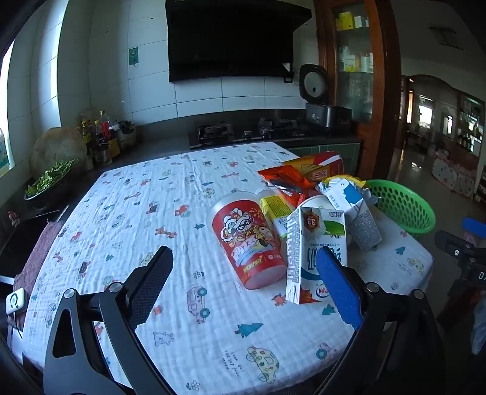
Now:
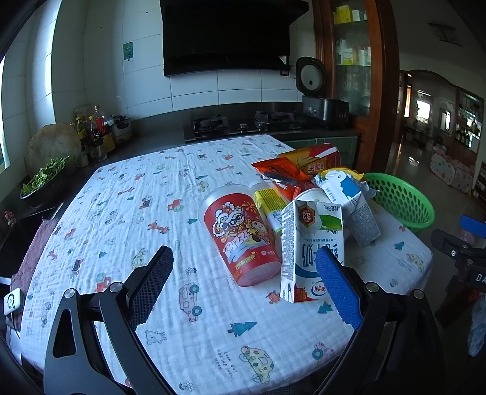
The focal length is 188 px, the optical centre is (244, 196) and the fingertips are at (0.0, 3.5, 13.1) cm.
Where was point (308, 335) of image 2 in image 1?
[312, 336]
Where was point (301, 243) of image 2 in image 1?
[306, 247]
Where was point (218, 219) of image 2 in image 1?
[226, 225]
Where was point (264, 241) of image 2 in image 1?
[271, 245]
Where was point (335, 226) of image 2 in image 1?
[339, 231]
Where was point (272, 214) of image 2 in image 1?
[278, 221]
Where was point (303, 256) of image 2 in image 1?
[308, 259]
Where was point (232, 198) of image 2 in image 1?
[240, 204]
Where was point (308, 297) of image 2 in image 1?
[313, 299]
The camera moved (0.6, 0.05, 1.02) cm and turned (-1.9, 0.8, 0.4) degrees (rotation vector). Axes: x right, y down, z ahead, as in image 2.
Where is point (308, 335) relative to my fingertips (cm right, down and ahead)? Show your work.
Match in image 1: (312, 336)
Lens distortion: too large to triangulate
Depth by eye ≈ 15.4 cm
Right of the camera ≈ 7.0 cm
Down from the camera ≈ 15.2 cm
Offset = (right, down, depth) − fingertips = (7.0, 15.2, 15.4) − (0.0, 3.5, 13.1) = (7.0, 11.7, 2.3) cm
Between the fingers? no
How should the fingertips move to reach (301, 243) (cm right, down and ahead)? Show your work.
Match in image 1: (306, 247)
Lens distortion: small
Without the rotation = (306, 247) rotated by (1.9, -0.8, -0.4) degrees = (303, 240)
Shift in y = 240 − 243 = -3 px, too small to triangulate
Depth by eye ≈ 17.9 cm
Right of the camera ≈ 5.7 cm
Down from the camera ≈ 4.7 cm
Offset = (right, down, depth) − fingertips = (5.7, 4.7, 17.9) − (0.0, 3.5, 13.1) = (5.7, 1.2, 4.8) cm
Between the fingers? no
